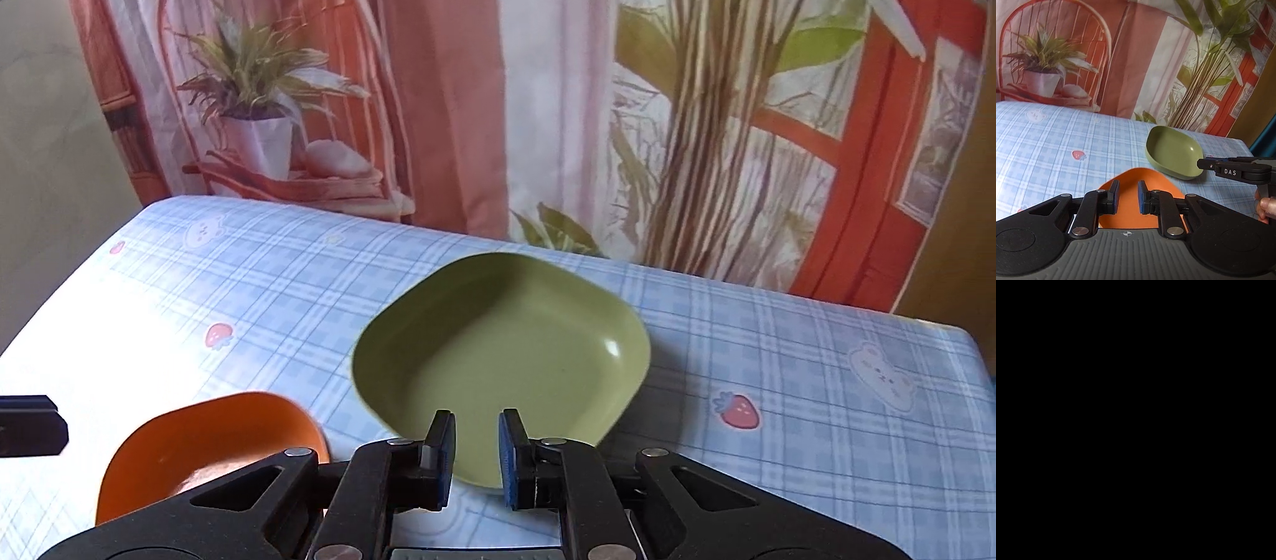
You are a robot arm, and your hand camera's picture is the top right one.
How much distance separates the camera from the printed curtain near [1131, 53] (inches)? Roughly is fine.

17 in, roughly.

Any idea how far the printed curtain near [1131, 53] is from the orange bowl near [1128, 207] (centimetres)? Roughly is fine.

~40 cm

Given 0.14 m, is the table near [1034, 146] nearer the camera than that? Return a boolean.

false

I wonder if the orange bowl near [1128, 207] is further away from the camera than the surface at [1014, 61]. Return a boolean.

false

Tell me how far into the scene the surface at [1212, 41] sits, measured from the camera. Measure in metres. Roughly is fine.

Depth: 0.38 m.

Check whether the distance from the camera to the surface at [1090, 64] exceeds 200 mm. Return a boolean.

true

